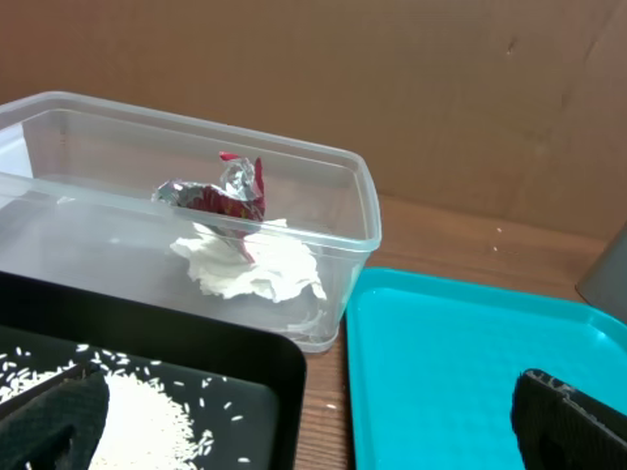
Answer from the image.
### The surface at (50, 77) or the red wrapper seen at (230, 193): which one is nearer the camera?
The red wrapper seen at (230, 193).

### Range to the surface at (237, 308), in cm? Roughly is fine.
32 centimetres.

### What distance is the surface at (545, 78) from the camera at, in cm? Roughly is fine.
54 centimetres.

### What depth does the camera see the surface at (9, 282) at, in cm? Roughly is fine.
27 centimetres.

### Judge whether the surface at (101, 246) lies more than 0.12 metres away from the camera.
Yep.

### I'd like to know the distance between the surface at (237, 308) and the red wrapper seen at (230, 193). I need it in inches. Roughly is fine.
4 inches.

